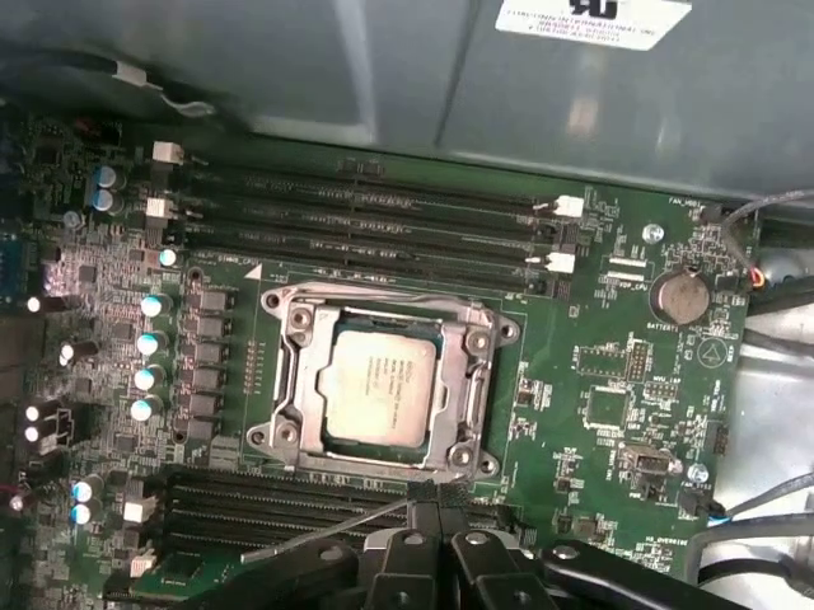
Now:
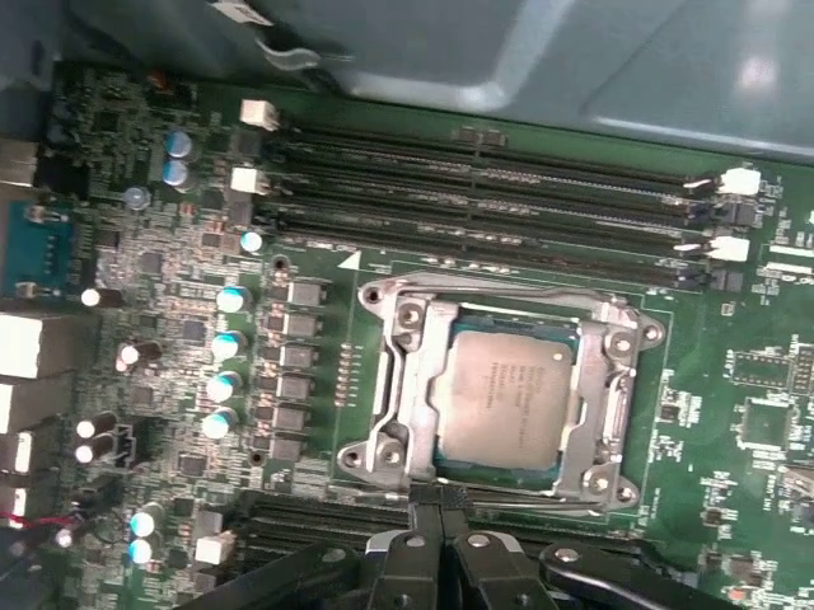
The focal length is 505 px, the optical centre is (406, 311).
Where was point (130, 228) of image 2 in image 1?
[69, 245]
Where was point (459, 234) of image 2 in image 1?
[344, 249]
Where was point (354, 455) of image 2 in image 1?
[260, 434]
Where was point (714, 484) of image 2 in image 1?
[564, 458]
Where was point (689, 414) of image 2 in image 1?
[542, 400]
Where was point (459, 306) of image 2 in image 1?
[342, 310]
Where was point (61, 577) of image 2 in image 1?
[18, 537]
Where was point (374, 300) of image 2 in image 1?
[274, 305]
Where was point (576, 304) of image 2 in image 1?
[443, 307]
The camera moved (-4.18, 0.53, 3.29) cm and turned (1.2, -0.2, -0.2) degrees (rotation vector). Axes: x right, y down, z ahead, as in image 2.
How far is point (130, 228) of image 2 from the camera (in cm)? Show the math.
Match in image 1: (69, 245)
Lens distortion: small
Without the rotation = (69, 245) rotated by (-1.2, 0.2, 0.2) degrees = (73, 255)
Disparity in x = 73 - 130 = -57 px
Pixels from centre = 73 - 406 = -333 px
Depth = (focal length * move right - pixels from centre * move ahead) / disparity = (505 * (-4.18) - (-333) * 3.29) / (-57) = (-2110.9 - (-1095.57)) / (-57) = -1015.33 / (-57) = 17.8 cm
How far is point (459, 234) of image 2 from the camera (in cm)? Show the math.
Match in image 1: (344, 249)
Lens distortion: small
Without the rotation = (344, 249) rotated by (-1.2, 0.2, 0.2) degrees = (346, 260)
Disparity in x = 346 - 459 = -113 px
Pixels from centre = 346 - 406 = -60 px
Depth = (focal length * move right - pixels from centre * move ahead) / disparity = (505 * (-4.18) - (-60) * 3.29) / (-113) = (-2110.9 - (-197.4)) / (-113) = -1913.5 / (-113) = 16.9 cm
